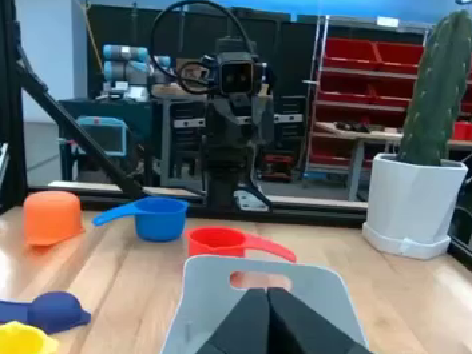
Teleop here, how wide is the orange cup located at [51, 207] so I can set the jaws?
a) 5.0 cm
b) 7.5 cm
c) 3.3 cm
b) 7.5 cm
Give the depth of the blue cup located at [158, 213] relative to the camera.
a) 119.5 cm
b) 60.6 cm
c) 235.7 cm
b) 60.6 cm
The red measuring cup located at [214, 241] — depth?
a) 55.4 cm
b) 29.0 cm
a) 55.4 cm
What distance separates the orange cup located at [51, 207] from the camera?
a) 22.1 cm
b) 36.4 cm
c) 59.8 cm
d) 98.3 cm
c) 59.8 cm
